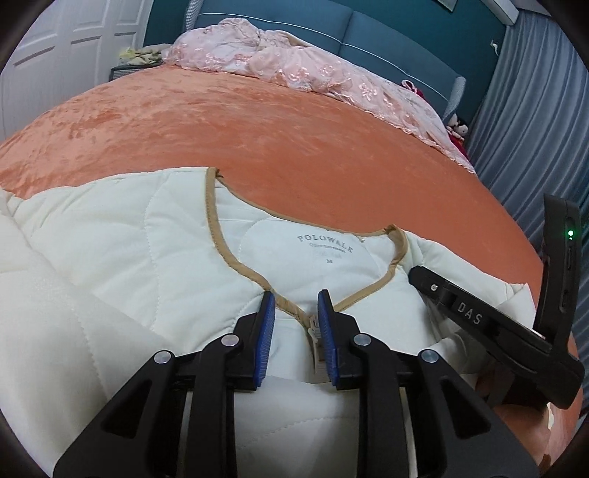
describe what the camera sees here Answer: A black gripper is in front of a white quilted jacket laid on an orange-covered bed, with a crumpled pink cloth near the blue headboard and another black gripper-like device held by a hand at the right.
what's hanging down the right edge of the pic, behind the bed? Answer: That's a grey-blue curtain.
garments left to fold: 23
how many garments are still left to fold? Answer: There are 23 garments left to fold.
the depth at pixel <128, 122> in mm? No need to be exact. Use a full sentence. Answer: The depth of pixel <128, 122> is 229 mm.
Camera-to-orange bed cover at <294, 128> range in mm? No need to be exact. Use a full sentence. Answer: The orange bed cover at <294, 128> sits 349 mm from the camera.
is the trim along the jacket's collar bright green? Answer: No, the trim on the jacket's collar is tan.
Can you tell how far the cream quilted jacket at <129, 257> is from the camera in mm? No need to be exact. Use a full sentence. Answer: The range from the camera to the cream quilted jacket at <129, 257> is 103 mm.
